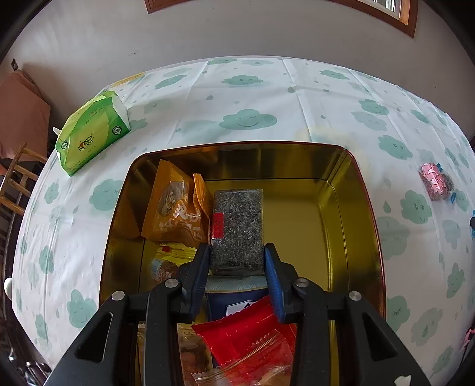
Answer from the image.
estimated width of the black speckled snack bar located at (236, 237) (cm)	3.3
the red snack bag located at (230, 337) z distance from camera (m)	0.087
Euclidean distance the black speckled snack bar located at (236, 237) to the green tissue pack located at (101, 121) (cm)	24.8
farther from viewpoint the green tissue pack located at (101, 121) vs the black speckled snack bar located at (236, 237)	green tissue pack
